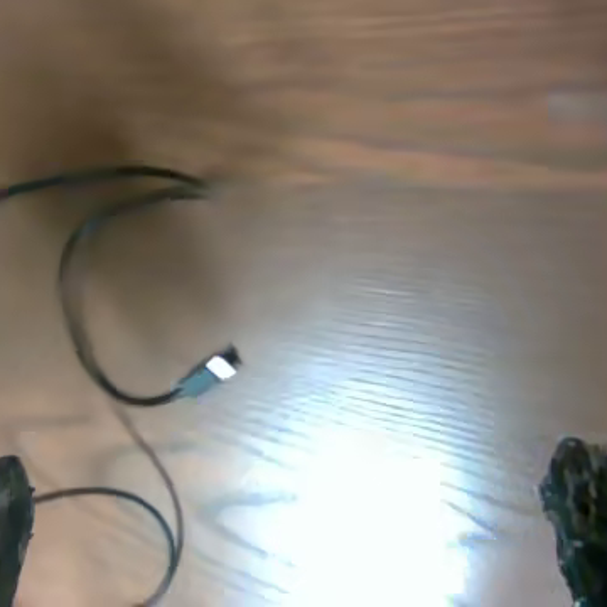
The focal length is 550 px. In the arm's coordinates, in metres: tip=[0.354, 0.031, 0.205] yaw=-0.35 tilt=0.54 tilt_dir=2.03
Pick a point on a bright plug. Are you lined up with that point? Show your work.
Bright plug: at (216, 366)
Where the gripper would land: (437, 341)
Gap right in the picture ≈ -0.138 m
Gap up in the picture ≈ -0.025 m
Picture right, in the arm's axes = (cos(yaw), sin(yaw)) = (cos(-0.35), sin(-0.35)) = (0.939, -0.343)
Picture up, in the arm's axes = (-sin(yaw), cos(yaw)) = (0.343, 0.939)
Move = gap right * picture right + gap up * picture up = -0.138 * (0.939, -0.343) + (-0.025) * (0.343, 0.939) = (-0.138, 0.024) m
New position = tip + move = (0.354, 0.031) + (-0.138, 0.024) = (0.216, 0.055) m
Distance to move = sqrt((-0.138)^2 + 0.024^2) = 0.140 m
Lined up (within 0.02 m)? 0.140 >= 0.02, so no
